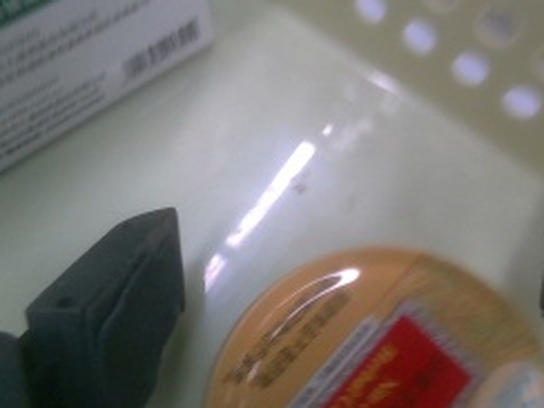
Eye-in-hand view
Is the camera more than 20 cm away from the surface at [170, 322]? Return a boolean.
false
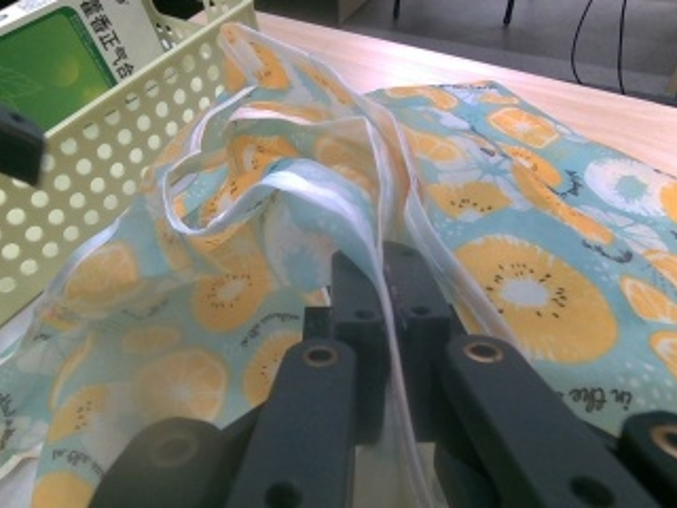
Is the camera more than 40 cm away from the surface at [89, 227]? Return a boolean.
false
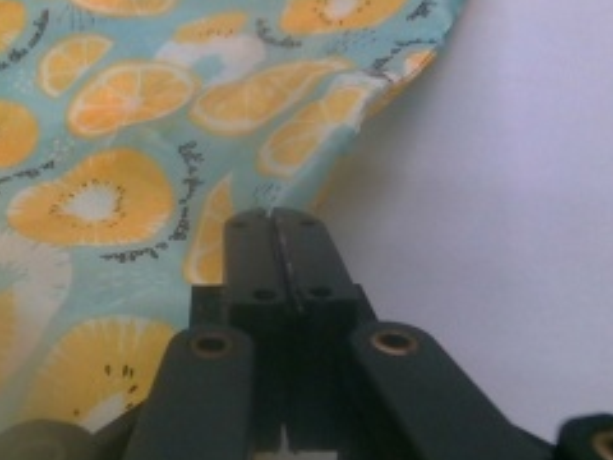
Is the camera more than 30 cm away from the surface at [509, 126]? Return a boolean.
false
